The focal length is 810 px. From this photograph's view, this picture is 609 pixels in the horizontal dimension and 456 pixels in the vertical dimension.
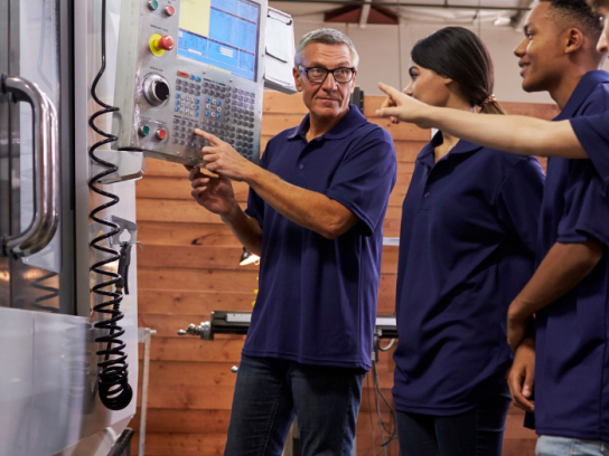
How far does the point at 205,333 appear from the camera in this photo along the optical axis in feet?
12.7

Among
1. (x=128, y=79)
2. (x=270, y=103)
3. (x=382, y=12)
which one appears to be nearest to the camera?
(x=128, y=79)

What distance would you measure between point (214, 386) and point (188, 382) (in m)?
0.16

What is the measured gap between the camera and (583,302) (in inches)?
54.9

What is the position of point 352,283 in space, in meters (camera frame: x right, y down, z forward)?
(0.12, 0.14, 2.02)

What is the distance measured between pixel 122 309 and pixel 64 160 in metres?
0.61

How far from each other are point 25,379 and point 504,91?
7.30 metres

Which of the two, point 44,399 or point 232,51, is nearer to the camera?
point 44,399

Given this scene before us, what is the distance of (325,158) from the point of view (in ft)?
6.98

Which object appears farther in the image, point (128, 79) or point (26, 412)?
point (128, 79)

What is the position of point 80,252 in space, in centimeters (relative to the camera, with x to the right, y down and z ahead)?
(-52, 6, 195)

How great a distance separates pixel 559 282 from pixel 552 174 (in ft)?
0.77

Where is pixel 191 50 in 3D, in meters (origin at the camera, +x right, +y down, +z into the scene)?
(-0.27, -0.42, 1.94)

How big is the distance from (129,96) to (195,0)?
0.33 m

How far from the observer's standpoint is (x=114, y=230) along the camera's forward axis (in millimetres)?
2087

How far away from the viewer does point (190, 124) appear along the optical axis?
1.93 meters

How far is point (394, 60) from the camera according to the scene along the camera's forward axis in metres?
8.11

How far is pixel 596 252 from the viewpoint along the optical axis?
137 centimetres

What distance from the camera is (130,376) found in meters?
2.43

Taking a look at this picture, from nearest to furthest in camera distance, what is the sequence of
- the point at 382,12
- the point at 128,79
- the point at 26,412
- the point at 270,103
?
the point at 26,412 < the point at 128,79 < the point at 270,103 < the point at 382,12

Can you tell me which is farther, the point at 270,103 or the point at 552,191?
the point at 270,103

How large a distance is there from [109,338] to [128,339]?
497 mm

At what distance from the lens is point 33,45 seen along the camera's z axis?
1.68m
